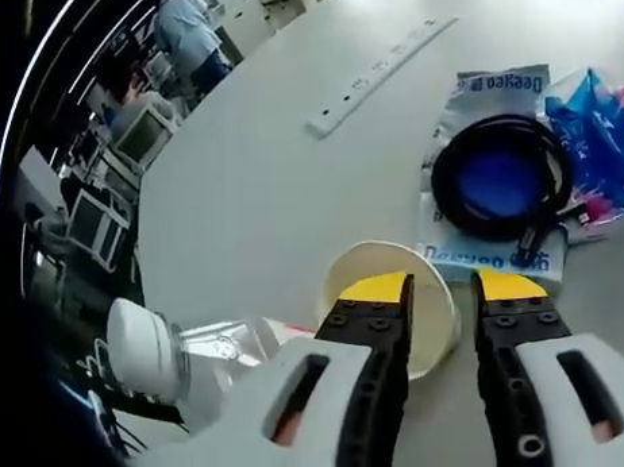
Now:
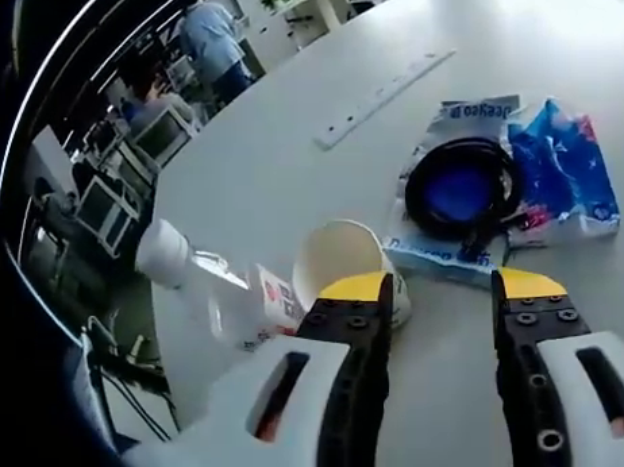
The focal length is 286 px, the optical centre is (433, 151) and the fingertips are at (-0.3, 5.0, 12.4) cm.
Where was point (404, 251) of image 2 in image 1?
[446, 263]
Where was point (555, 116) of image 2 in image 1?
[597, 88]
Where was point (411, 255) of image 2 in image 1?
[456, 267]
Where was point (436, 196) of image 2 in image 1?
[470, 187]
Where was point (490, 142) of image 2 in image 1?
[527, 119]
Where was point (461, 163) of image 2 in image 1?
[491, 145]
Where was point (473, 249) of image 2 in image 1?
[531, 252]
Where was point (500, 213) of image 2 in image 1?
[556, 205]
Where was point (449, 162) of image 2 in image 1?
[477, 144]
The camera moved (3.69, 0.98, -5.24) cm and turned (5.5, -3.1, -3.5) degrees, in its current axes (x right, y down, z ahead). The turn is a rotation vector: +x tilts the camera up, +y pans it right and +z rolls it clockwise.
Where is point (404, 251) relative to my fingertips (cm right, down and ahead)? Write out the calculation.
Match in image 1: (446, 263)
Lens distortion: small
Without the rotation = (446, 263) rotated by (-5.5, 3.1, 3.5) degrees = (454, 298)
Parallax in x = 454 - 404 = 50 px
Pixels from centre = 454 - 433 = 21 px
Depth = (focal length · move right - pixels from centre · move ahead) / parallax = (286 · 3.69 - 21 · (-5.24)) / 50 = (1055.34 - (-110.04)) / 50 = 1165.38 / 50 = 23.3 cm
Right of the camera ≈ -2.5 cm
Down from the camera ≈ 8.5 cm
From the fingertips = (right, down, depth) - fingertips = (-2.5, 8.5, 23.3) - (-0.3, 5.0, 12.4) = (-2.2, 3.5, 10.9) cm
Is that point where the fingertips would close? no
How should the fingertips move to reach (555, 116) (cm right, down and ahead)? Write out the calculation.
Match in image 1: (597, 88)
Lens distortion: too large to triangulate
Depth by eye ≈ 26.9 cm
Right of the camera ≈ 12.4 cm
Down from the camera ≈ -3.6 cm
From the fingertips = (right, down, depth) - fingertips = (12.4, -3.6, 26.9) - (-0.3, 5.0, 12.4) = (12.7, -8.6, 14.5) cm
Is that point where the fingertips would close? no
